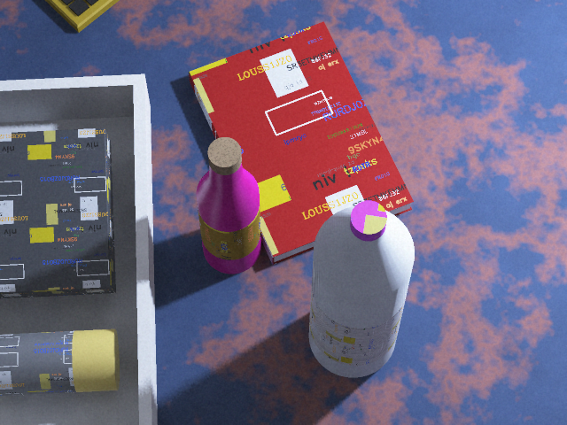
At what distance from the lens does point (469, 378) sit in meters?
1.530

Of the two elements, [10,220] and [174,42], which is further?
[174,42]

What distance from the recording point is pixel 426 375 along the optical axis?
60.26 inches

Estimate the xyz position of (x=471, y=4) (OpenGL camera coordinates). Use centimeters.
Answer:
(20.8, 23.0, -169.6)

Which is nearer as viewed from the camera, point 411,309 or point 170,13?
point 411,309

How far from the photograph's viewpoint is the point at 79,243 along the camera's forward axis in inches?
59.30

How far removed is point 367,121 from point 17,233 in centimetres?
38.4

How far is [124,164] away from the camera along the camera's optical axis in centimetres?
161.6

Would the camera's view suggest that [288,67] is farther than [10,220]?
Yes

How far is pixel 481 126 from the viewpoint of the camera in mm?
1638

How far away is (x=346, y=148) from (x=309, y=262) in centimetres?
12.8

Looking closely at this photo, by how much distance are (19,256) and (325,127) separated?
34.8 cm

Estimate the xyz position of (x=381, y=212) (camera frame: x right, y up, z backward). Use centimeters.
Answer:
(8.0, 0.0, -126.1)

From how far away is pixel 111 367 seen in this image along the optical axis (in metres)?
1.472

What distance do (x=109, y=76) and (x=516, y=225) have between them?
448 mm

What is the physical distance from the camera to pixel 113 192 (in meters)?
1.604

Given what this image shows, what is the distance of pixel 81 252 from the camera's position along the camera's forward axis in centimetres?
150.5
